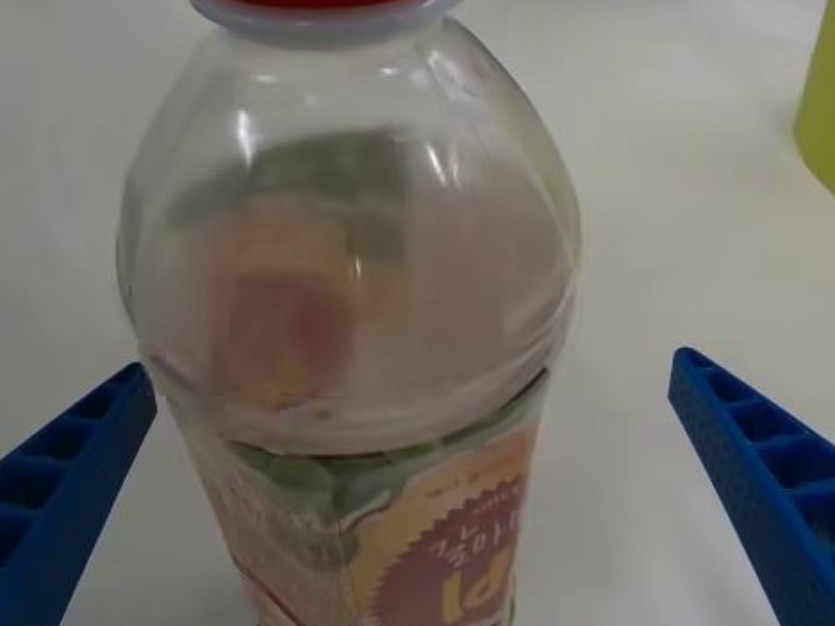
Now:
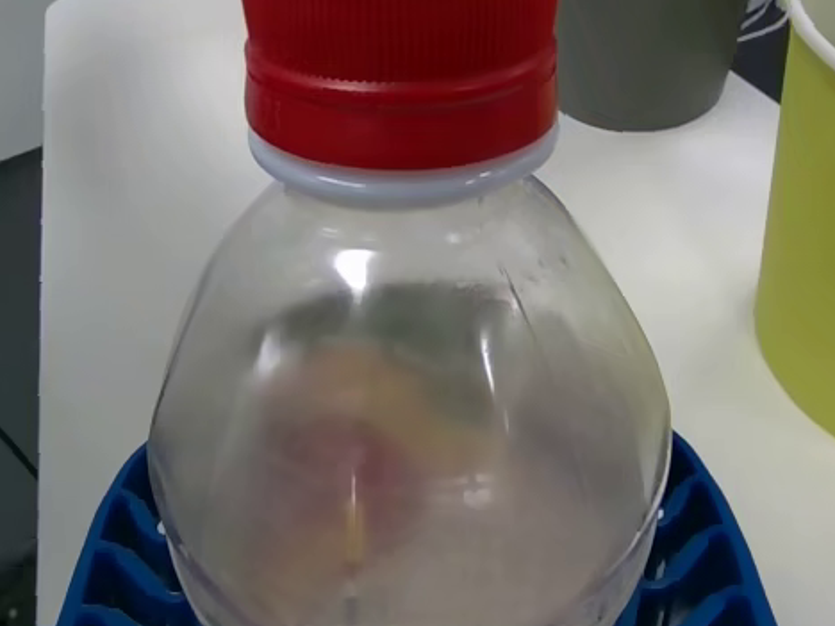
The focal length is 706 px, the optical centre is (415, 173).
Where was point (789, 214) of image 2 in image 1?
out of view
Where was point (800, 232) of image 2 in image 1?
out of view
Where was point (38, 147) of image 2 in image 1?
out of view
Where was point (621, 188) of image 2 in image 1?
[638, 25]
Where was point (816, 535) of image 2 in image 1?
out of view
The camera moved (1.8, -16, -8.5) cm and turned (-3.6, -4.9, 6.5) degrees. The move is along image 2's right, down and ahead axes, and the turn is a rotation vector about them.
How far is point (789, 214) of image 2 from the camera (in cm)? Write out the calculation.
Same point in image 1: out of view, so can't triangulate
Depth by eye: about 33.2 cm
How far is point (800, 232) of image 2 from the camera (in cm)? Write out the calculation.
Same point in image 1: out of view, so can't triangulate
Depth by eye: about 32.5 cm
